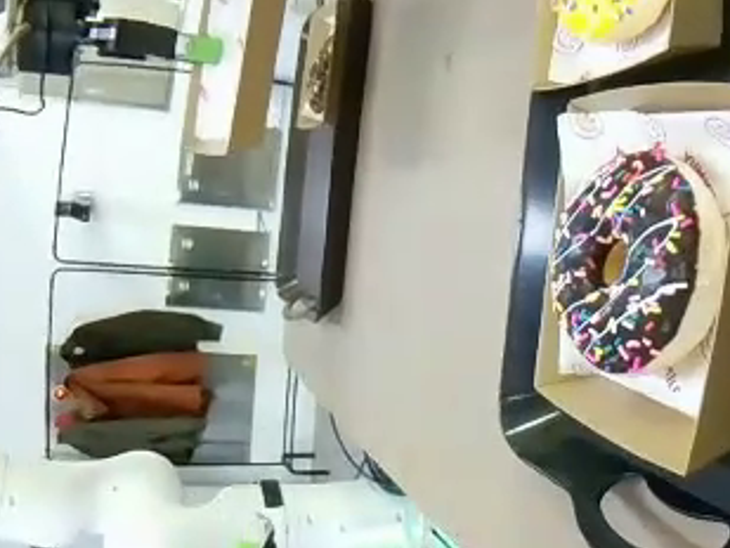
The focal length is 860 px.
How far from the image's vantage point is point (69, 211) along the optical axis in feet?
13.70

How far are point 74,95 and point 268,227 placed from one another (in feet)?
4.03

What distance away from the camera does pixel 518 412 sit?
461 millimetres

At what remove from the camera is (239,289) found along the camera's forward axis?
443.8cm

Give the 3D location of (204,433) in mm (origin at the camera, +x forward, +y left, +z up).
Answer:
(4453, 866, -833)

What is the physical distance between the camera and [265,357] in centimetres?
450.1

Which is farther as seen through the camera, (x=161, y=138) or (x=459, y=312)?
(x=161, y=138)

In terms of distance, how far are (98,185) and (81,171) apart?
0.11m

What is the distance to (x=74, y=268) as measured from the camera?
166.18 inches

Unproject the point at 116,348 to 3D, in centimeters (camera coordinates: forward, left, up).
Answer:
(422.1, 126.6, -36.3)

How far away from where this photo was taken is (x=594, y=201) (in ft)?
1.16

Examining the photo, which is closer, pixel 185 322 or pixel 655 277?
pixel 655 277

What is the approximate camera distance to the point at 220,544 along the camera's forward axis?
1035 millimetres

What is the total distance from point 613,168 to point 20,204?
4233 mm

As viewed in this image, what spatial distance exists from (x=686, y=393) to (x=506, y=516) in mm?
242

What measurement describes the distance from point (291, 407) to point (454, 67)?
13.183ft

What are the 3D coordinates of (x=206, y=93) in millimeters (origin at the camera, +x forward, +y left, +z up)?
(693, 133, 149)

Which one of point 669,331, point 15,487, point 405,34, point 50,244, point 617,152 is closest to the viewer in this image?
point 669,331

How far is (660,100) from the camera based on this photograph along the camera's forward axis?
32.3 cm

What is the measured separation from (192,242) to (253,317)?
0.51 m

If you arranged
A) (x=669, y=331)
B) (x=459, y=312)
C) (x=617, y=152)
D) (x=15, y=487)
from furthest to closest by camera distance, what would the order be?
(x=15, y=487), (x=459, y=312), (x=617, y=152), (x=669, y=331)

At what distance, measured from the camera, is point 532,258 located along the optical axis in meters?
0.46

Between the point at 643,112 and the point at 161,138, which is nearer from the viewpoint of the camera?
the point at 643,112
